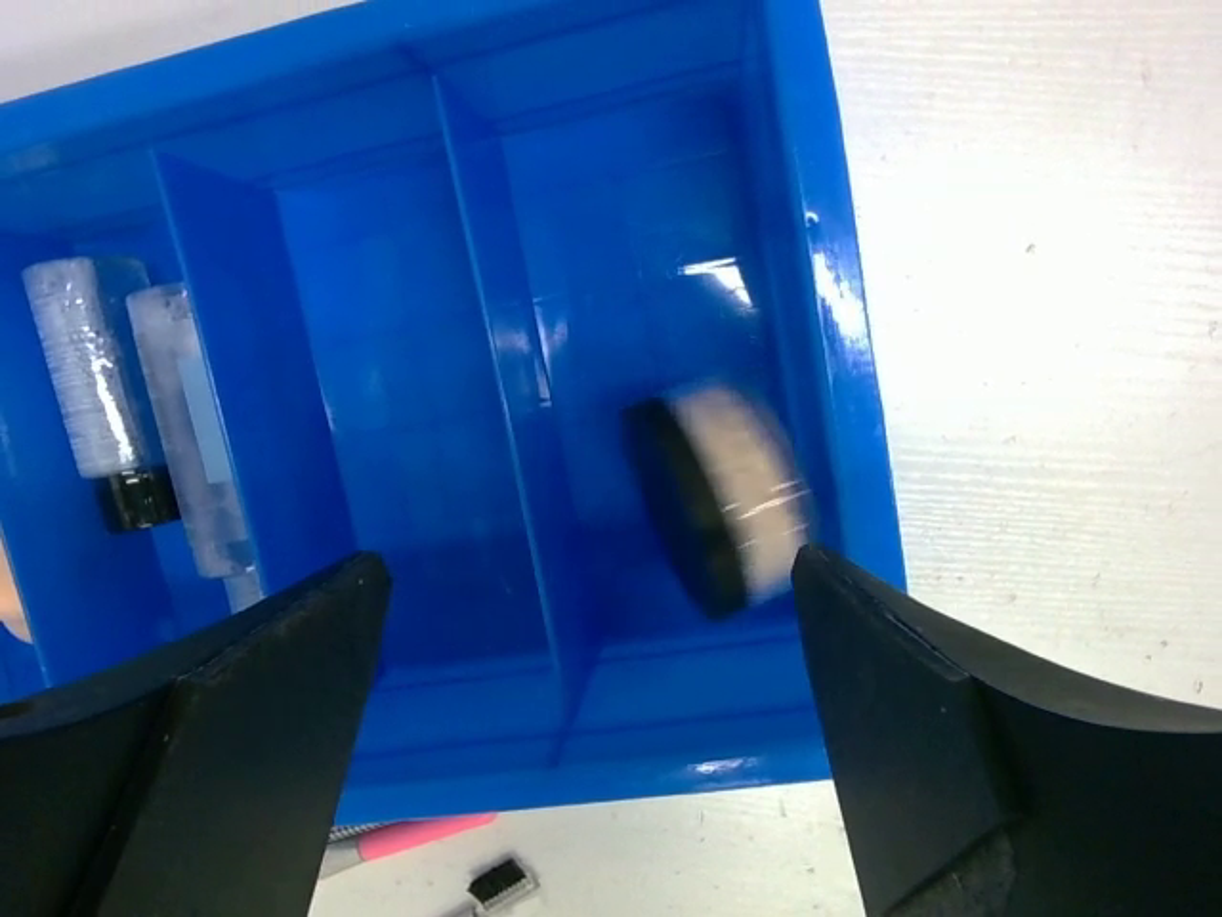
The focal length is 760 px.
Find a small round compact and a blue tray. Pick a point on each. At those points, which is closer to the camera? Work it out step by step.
Small round compact: at (728, 501), depth ≈ 20.9 cm
Blue tray: at (642, 230), depth ≈ 24.5 cm
Compare the depths: 20.9 < 24.5
Closer to the camera: small round compact
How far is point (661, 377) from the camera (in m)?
0.25
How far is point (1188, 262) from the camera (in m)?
0.23
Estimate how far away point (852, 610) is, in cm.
11.2
